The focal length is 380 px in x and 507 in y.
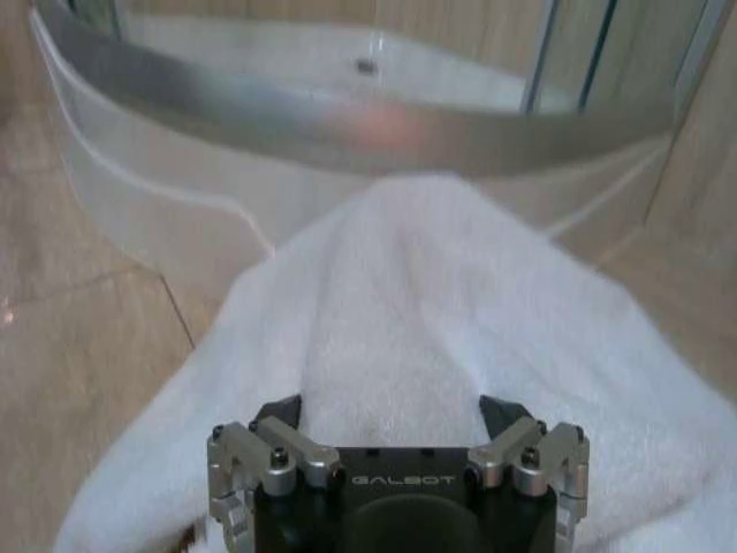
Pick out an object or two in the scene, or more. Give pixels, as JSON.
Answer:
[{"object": "towel", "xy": [461, 311]}]

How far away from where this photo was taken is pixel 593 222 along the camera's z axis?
1.779ft
